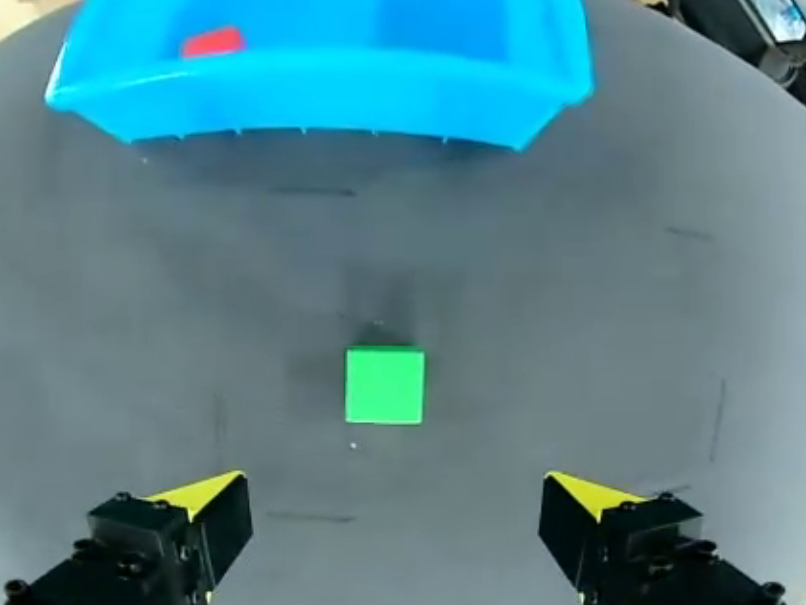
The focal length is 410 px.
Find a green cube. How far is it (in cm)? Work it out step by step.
Location: (386, 385)
Opposite edges: (344, 386), (425, 386)
Size in the image = 425 − 344 = 81 px
Physical size ≈ 3.1 cm
Depth = focal length × physical size ÷ size in the image = 410 × 3.1 ÷ 81 = 15.7 cm
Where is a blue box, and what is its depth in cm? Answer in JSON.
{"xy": [325, 89], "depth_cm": 13.1}
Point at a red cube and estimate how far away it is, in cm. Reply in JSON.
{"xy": [210, 43], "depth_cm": 13.7}
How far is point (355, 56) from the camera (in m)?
0.11
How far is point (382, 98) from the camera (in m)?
0.14
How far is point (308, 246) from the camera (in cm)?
17.7
